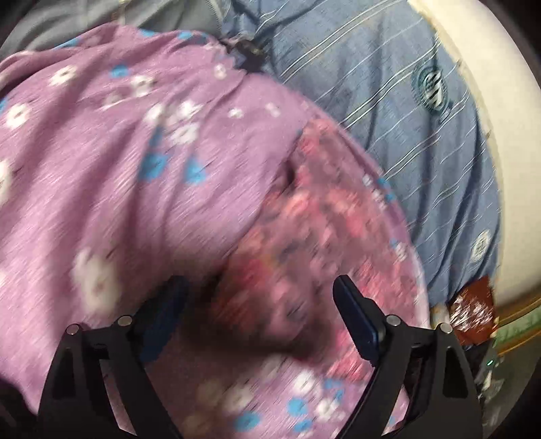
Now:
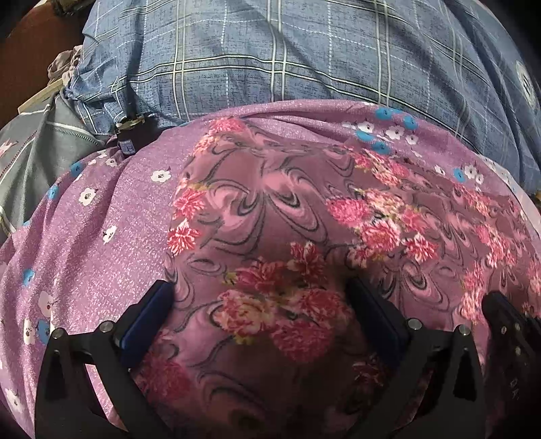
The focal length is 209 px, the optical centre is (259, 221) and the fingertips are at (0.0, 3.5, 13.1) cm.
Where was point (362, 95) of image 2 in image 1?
[380, 163]
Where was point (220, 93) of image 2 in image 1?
[318, 92]
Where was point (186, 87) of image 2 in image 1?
[305, 68]
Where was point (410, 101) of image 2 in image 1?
[399, 188]
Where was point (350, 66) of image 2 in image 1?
[388, 146]
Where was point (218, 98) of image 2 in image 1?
[313, 92]
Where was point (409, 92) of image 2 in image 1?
[402, 183]
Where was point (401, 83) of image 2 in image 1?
[403, 176]
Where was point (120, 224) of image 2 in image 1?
[246, 114]
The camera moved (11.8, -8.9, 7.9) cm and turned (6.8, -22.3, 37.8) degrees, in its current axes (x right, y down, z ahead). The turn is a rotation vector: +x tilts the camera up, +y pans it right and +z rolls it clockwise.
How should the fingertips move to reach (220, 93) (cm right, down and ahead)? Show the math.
In image 1: (318, 92)
Lens distortion: large, but it has little effect on this depth
With the camera's turn undone = (318, 92) rotated by (-6.8, 22.3, -37.8) degrees = (310, 76)
Parallax in x = 310 - 220 = 90 px
Pixels from centre = 310 - 259 = 51 px
Depth = (focal length · move right - pixels from centre · move ahead) / parallax = (209 · 11.8 - 51 · 7.9) / 90 = (2466.2 - 402.9) / 90 = 2063.3 / 90 = 22.9 cm
Right of the camera ≈ -5.1 cm
Down from the camera ≈ -16.4 cm
From the fingertips = (right, down, depth) - fingertips = (-5.1, -16.4, 22.9) - (0.0, 3.5, 13.1) = (-5.1, -19.9, 9.8) cm
Between the fingers? no
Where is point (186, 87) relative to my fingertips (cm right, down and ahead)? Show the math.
In image 1: (305, 68)
Lens distortion: large, but it has little effect on this depth
With the camera's turn undone = (305, 68) rotated by (-6.8, 22.3, -37.8) degrees = (285, 72)
Parallax in x = 285 - 186 = 99 px
Pixels from centre = 285 - 259 = 26 px
Depth = (focal length · move right - pixels from centre · move ahead) / parallax = (209 · 11.8 - 26 · 7.9) / 99 = (2466.2 - 205.4) / 99 = 2260.8 / 99 = 22.8 cm
Right of the camera ≈ -9.9 cm
Down from the camera ≈ -18.1 cm
From the fingertips = (right, down, depth) - fingertips = (-9.9, -18.1, 22.8) - (0.0, 3.5, 13.1) = (-9.9, -21.6, 9.7) cm
Between the fingers? no
